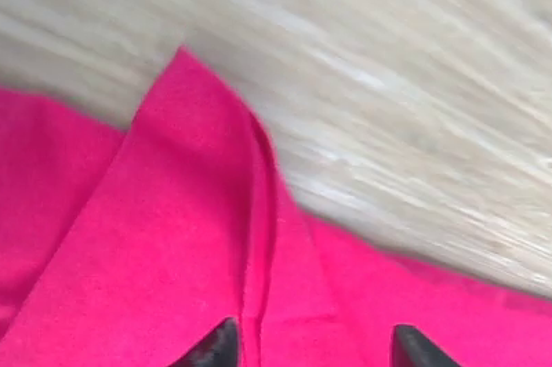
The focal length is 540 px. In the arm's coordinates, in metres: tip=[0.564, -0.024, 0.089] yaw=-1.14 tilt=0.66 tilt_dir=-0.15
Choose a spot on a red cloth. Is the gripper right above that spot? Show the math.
Red cloth: pixel (68, 249)
Where the gripper would land: (252, 261)
Offset right in the image ≈ -0.063 m
Offset up in the image ≈ 0.012 m
Image right, in the arm's axes = (cos(yaw), sin(yaw)) = (cos(-1.14), sin(-1.14)) = (0.418, -0.909)
Image up, in the arm's axes = (-sin(yaw), cos(yaw)) = (0.909, 0.418)
Move = offset right × image right + offset up × image up = -0.063 × (0.418, -0.909) + 0.012 × (0.909, 0.418) = (-0.015, 0.062) m
Goal = tip + move = (0.564, -0.024) + (-0.015, 0.062) = (0.549, 0.038) m
Length of the move = √((-0.015)² + 0.062²) = 0.064 m
Lined up (within 0.02 m)? 0.064 ≥ 0.02, so no
